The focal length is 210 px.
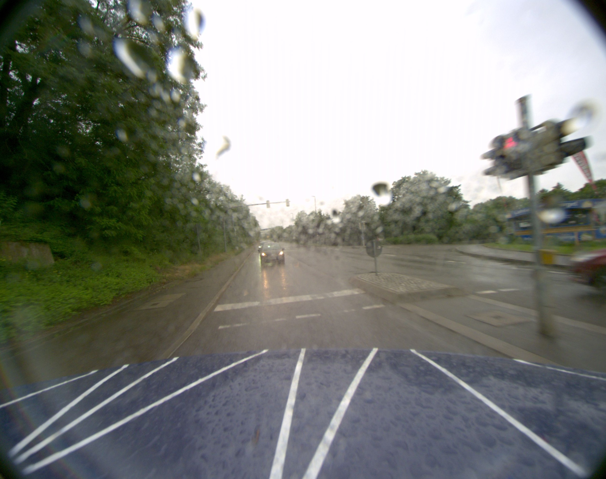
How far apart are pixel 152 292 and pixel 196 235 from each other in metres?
10.7

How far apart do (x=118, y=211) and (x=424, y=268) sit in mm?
14568

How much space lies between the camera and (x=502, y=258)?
34.5 ft

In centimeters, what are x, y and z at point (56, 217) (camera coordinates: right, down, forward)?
(-1072, -105, 922)

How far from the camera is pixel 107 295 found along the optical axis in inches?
228

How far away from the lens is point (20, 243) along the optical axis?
239 inches

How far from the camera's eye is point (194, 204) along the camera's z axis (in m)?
21.3

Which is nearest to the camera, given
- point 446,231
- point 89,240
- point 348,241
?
point 89,240

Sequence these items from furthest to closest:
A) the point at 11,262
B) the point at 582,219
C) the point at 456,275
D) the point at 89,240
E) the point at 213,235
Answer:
1. the point at 213,235
2. the point at 582,219
3. the point at 89,240
4. the point at 456,275
5. the point at 11,262

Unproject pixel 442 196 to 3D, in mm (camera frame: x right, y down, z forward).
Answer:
(25276, -8255, 38959)

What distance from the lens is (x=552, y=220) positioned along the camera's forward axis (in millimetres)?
14974

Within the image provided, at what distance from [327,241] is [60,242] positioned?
123ft

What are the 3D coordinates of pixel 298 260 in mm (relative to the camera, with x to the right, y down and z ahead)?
(-470, 1451, 16631)

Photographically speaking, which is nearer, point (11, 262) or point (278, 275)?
point (11, 262)

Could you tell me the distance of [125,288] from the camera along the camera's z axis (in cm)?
664

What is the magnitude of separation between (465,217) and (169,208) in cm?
5431

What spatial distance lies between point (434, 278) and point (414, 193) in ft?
111

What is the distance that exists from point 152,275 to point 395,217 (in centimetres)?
3945

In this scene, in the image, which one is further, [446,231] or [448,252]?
[446,231]

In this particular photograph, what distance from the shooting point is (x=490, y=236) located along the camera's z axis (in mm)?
38373

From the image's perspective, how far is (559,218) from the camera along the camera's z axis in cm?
1465

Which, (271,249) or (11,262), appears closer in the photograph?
(11,262)

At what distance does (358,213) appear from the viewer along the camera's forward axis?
4788 centimetres
